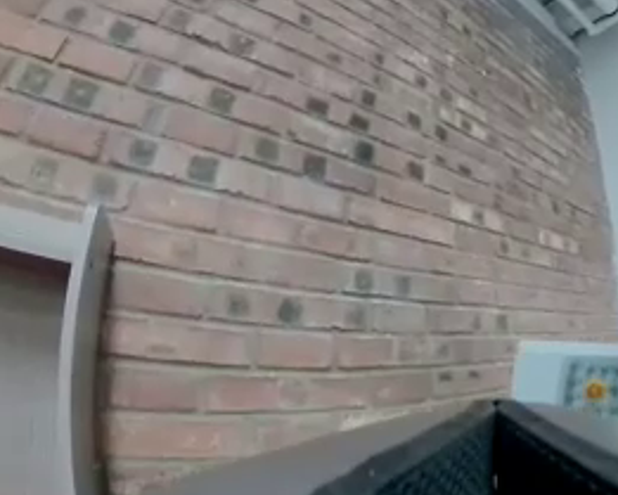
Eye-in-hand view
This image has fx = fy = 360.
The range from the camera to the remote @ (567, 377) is 176 mm.
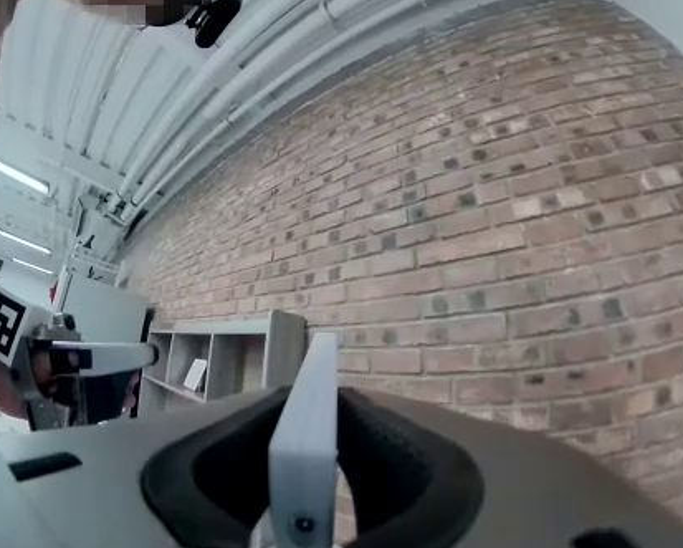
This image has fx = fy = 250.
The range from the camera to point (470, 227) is 541 mm.
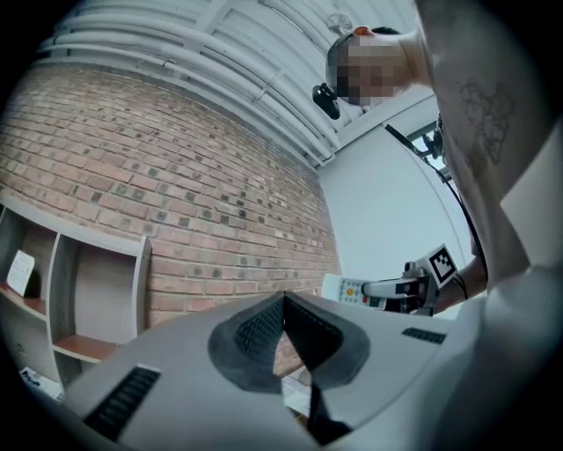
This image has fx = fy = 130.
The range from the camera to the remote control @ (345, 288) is 228 mm.
